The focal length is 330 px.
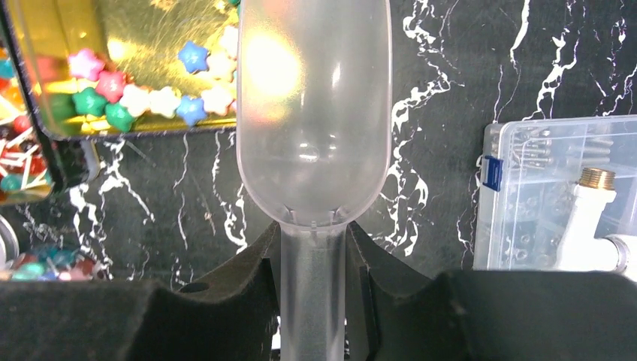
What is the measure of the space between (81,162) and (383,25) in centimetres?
25.1

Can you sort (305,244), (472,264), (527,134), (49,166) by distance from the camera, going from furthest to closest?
(472,264), (527,134), (49,166), (305,244)

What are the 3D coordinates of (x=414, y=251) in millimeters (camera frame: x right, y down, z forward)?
(95, 67, 323)

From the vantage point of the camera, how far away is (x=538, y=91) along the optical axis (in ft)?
0.956

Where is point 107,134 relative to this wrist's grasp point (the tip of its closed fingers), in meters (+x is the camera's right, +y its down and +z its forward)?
(-0.148, -0.054, 0.080)

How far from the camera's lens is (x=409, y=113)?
0.944 ft

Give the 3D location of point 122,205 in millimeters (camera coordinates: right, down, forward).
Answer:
(-175, 19, 289)

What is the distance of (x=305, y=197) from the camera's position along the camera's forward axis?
0.402 ft

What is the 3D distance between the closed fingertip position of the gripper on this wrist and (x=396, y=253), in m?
0.197

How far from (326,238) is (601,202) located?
252mm

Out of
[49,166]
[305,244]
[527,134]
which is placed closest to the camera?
[305,244]

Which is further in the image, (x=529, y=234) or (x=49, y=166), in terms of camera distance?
(x=529, y=234)

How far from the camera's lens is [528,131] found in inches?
10.05

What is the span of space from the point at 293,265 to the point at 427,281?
54 millimetres

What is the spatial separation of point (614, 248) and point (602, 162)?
0.071 metres

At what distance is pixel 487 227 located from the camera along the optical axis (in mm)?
297

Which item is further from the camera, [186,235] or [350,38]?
[186,235]

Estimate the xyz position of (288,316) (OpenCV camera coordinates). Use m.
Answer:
(-0.011, 0.047, 0.115)

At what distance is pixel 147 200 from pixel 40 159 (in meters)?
0.085

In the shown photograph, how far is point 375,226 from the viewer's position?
313 mm

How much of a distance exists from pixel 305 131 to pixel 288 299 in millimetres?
62

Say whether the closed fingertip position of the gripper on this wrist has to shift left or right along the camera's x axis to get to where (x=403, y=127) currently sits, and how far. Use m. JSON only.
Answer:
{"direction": "right", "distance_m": 0.077}

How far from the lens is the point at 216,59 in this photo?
0.250 meters

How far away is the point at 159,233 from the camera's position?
0.298 metres

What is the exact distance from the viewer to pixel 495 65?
282 mm

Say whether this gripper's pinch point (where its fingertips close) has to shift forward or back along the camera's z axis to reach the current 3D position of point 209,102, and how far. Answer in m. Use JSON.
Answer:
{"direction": "forward", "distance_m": 0.107}

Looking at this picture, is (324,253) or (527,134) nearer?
(324,253)
